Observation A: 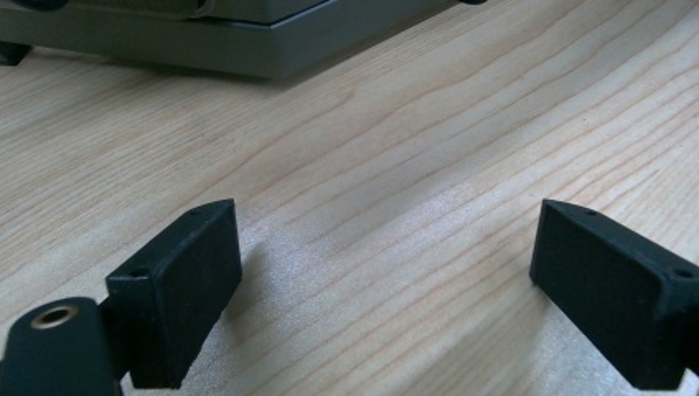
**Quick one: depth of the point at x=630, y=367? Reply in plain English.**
The point at x=630, y=367 lies at roughly 0.067 meters from the camera.

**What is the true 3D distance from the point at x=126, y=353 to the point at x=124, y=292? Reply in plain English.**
The actual distance between the point at x=126, y=353 and the point at x=124, y=292 is close to 0.011 meters.

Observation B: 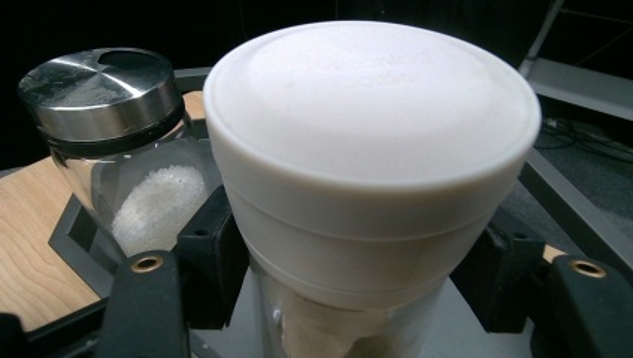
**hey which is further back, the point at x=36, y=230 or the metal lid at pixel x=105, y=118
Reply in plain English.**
For the point at x=36, y=230 versus the metal lid at pixel x=105, y=118, the deeper object is the point at x=36, y=230.

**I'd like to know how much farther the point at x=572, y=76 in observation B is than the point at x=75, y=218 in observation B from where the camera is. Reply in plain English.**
Subtracting the depth of the point at x=75, y=218 in observation B from that of the point at x=572, y=76 in observation B gives 1.214 meters.

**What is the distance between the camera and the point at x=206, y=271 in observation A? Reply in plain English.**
The camera sees the point at x=206, y=271 in observation A at a depth of 0.078 meters.

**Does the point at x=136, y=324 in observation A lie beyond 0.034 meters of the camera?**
yep

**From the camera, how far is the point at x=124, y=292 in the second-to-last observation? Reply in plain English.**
Seen from the camera, the point at x=124, y=292 in the second-to-last observation lies at a depth of 0.060 meters.

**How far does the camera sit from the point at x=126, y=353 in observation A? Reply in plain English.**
The point at x=126, y=353 in observation A sits 0.062 meters from the camera.

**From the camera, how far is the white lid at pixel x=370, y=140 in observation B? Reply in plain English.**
Judging by eye, the white lid at pixel x=370, y=140 in observation B is 0.049 meters from the camera.

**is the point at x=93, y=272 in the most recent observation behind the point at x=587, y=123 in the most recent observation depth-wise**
nope

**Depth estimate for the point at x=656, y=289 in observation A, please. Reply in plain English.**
The camera is separated from the point at x=656, y=289 in observation A by 0.062 meters.

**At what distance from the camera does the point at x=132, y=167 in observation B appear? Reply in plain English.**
The point at x=132, y=167 in observation B has a depth from the camera of 0.133 meters.

